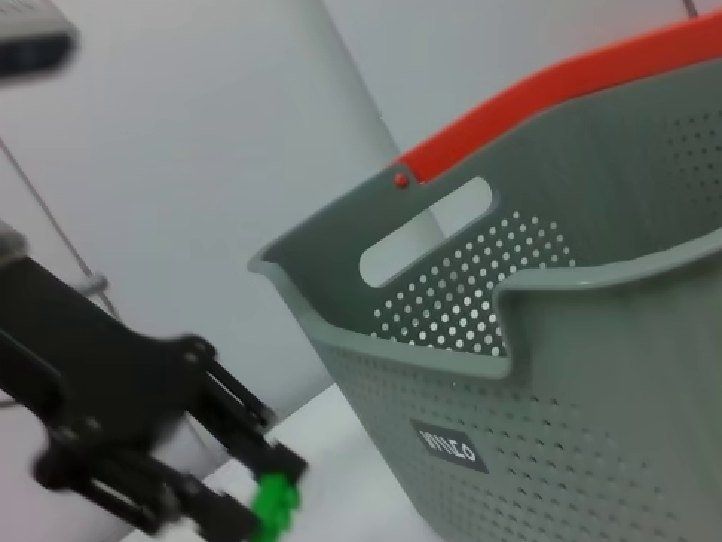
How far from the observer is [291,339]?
857 millimetres

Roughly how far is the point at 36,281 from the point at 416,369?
0.18 m

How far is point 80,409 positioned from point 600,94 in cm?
37.2

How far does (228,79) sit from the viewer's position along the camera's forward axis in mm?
807

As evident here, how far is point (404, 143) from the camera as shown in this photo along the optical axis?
0.82 m

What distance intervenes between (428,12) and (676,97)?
0.783ft

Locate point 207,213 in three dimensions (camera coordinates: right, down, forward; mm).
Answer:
(-138, -52, 817)

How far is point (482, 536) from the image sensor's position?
1.434 feet

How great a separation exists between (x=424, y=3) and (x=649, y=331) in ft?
1.66

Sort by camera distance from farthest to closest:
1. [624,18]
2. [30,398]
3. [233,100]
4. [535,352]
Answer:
[233,100]
[624,18]
[30,398]
[535,352]

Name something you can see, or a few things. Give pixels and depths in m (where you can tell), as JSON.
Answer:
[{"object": "green block", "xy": [272, 501]}, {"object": "bin", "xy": [618, 374], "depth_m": 0.262}]

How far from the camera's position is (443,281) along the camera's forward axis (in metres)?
0.59

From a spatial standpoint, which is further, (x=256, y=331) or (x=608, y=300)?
(x=256, y=331)

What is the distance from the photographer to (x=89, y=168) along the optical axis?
0.78m

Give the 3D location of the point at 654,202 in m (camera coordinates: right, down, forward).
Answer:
(0.190, -0.044, 0.579)

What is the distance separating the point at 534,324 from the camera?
27.4 cm

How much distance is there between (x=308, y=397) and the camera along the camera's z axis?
34.05 inches

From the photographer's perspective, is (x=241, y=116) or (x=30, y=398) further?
(x=241, y=116)
